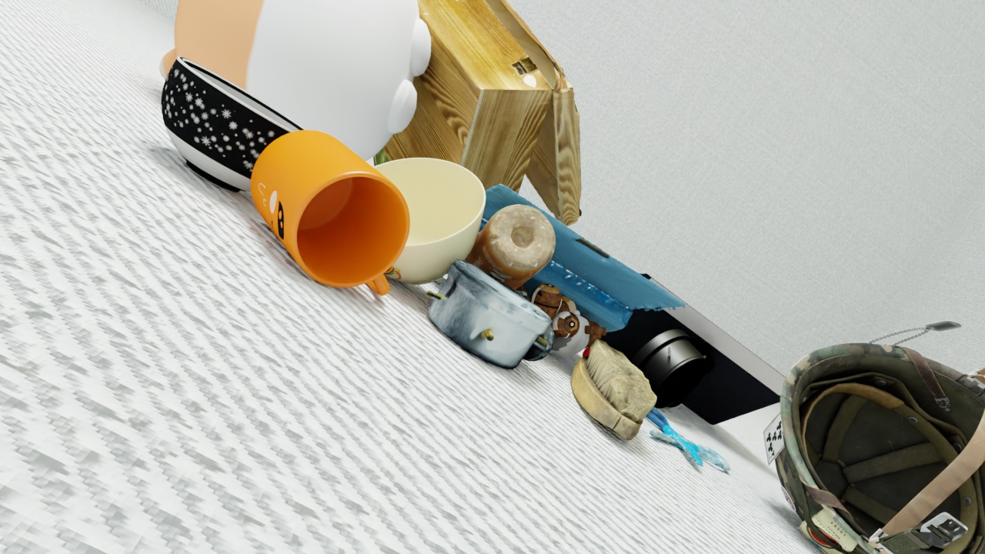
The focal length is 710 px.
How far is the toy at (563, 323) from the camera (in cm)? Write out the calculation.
Edges: (531, 294), (591, 345)
True size ~ 7.9 cm
Size in the image = sqrt((591 - 531)**2 + (345 - 294)**2) = 79 px
Depth = focal length * true size / size in the image = 710 * 7.9 / 79 = 71.0 cm
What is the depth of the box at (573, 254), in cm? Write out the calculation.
Edges: (490, 186), (677, 307)
True size ~ 22.2 cm
Size in the image = sqrt((677 - 490)**2 + (307 - 186)**2) = 223 px
Depth = focal length * true size / size in the image = 710 * 22.2 / 223 = 70.7 cm
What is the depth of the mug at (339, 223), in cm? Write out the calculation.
Edges: (259, 156), (394, 263)
True size ~ 11.8 cm
Size in the image = sqrt((394 - 259)**2 + (263 - 156)**2) = 172 px
Depth = focal length * true size / size in the image = 710 * 11.8 / 172 = 48.7 cm
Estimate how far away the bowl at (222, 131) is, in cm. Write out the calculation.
Edges: (177, 57), (294, 132)
True size ~ 10.4 cm
Size in the image = sqrt((294 - 177)**2 + (132 - 57)**2) = 139 px
Depth = focal length * true size / size in the image = 710 * 10.4 / 139 = 53.1 cm
